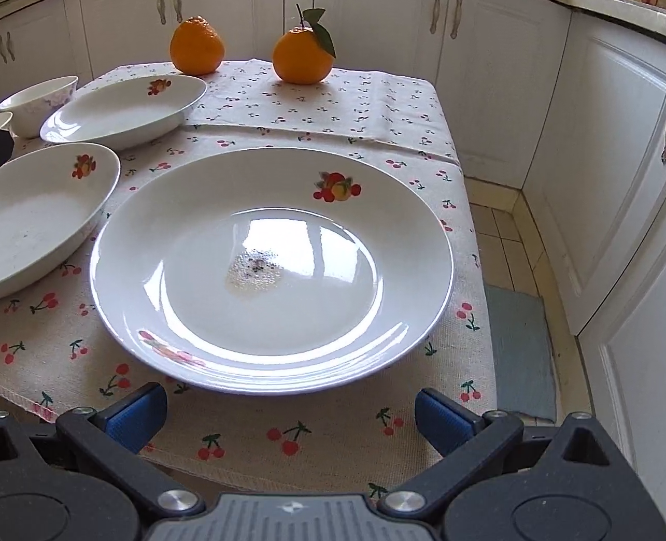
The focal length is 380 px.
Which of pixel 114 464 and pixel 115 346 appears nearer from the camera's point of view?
pixel 114 464

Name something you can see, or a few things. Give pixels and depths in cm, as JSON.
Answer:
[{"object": "cherry-print tablecloth", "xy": [357, 100], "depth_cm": 44.5}]

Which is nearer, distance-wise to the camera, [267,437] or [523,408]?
[267,437]

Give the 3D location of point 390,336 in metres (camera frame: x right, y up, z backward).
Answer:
(0.025, -0.028, -0.166)

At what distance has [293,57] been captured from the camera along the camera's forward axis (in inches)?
17.27

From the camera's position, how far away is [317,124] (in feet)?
1.220

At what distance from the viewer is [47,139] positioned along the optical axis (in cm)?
27.6

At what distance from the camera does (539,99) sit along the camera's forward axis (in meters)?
1.003

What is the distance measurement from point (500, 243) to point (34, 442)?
1.269m

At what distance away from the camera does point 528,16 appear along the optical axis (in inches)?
32.72

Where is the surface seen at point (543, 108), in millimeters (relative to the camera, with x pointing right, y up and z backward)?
(679, 522, -1019)

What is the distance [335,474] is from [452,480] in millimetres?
85

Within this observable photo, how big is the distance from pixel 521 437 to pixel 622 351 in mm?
748

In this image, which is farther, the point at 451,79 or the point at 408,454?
the point at 451,79

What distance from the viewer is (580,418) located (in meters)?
0.080

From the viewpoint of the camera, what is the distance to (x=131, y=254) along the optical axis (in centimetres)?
18.4

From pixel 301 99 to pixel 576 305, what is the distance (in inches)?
30.61

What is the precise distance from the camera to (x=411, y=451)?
5.63 inches
